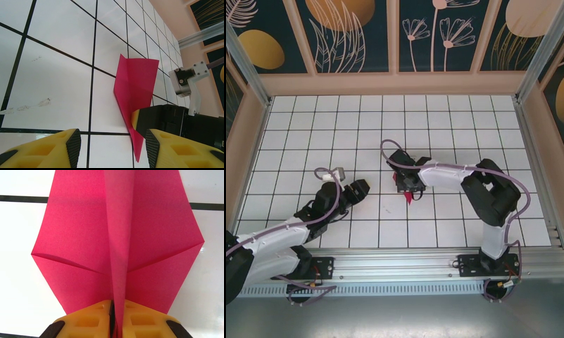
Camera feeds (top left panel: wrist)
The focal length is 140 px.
how much further is the slanted aluminium post at (203, 35) than pixel (98, 34) from the cam
Answer: 18.9 inches
how much further is the paper plane at (134, 80) than pixel (6, 155) from the cam
Answer: 8.7 inches
how much further is pixel (159, 30) than pixel (165, 113) from the cam
Answer: 13.8 inches
how much further is pixel (85, 94) than pixel (40, 63) from the cam
Answer: 1.5 inches
I'd like to know the distance between the paper plane at (134, 80) and the slanted aluminium post at (203, 35).
Answer: 27.0 inches
Let me know the depth of pixel (44, 147).
Answer: 2.8 inches
How long would a straight line from pixel (159, 30) to pixel (98, 34) be?
Answer: 15.3 inches
